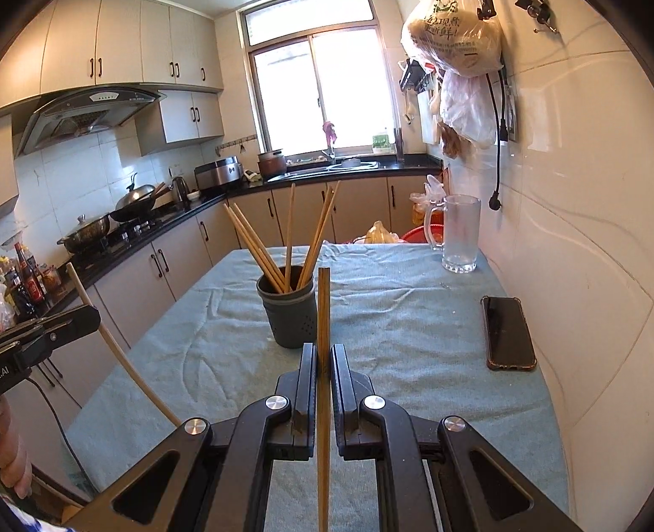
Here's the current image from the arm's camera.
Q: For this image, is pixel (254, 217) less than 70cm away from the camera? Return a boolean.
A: False
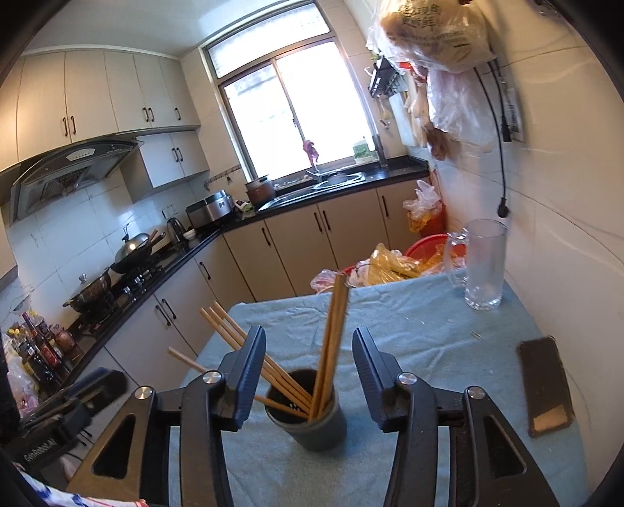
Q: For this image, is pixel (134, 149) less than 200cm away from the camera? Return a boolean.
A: True
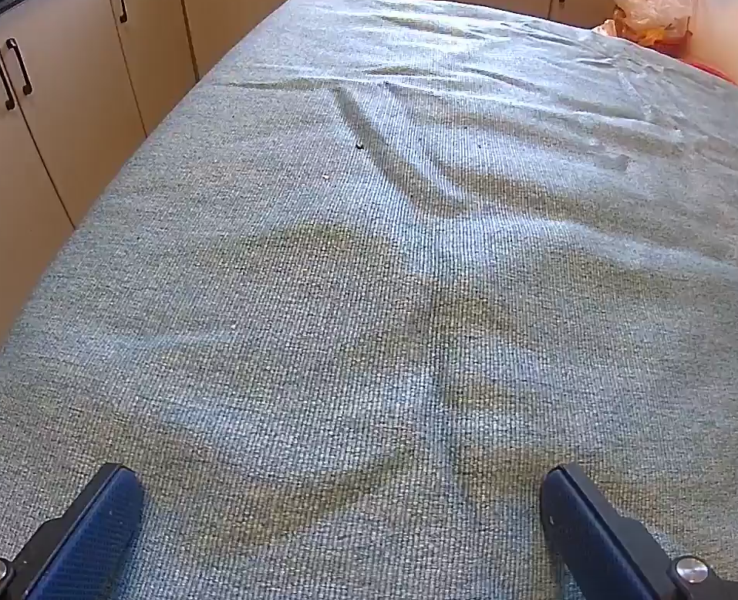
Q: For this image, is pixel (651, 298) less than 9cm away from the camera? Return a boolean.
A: False
